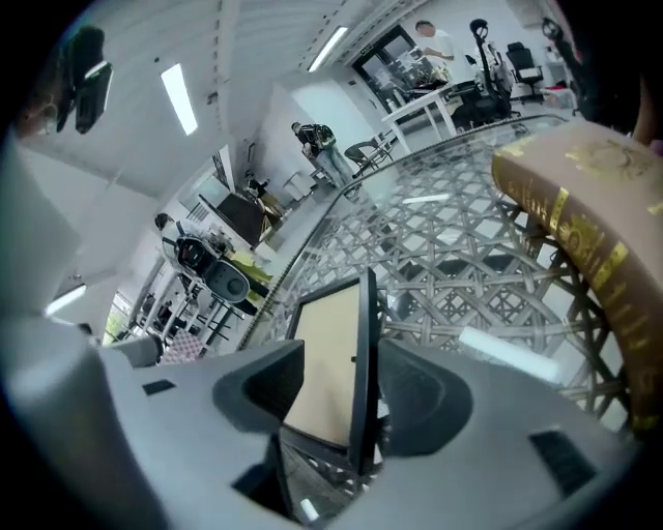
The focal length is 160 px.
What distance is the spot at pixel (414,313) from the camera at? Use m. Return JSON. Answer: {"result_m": 0.12}
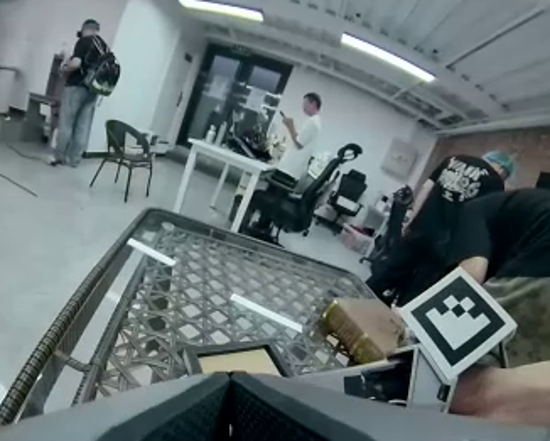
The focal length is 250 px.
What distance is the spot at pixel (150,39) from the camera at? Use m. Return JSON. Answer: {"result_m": 3.09}
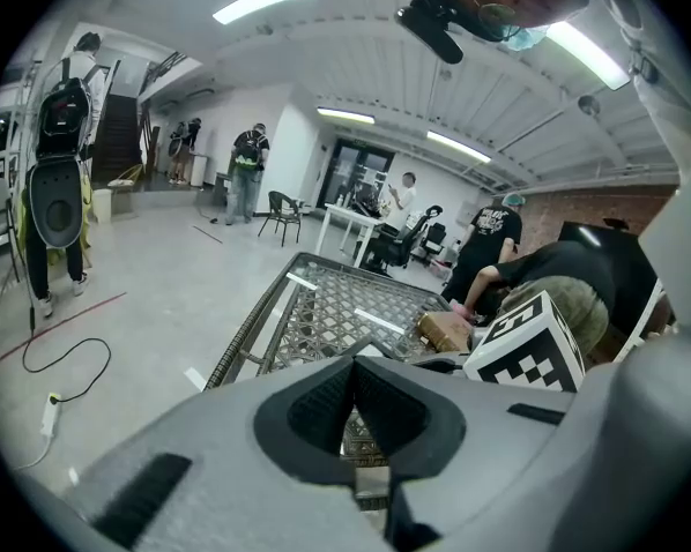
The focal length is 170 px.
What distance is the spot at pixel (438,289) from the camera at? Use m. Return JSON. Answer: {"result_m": 2.99}
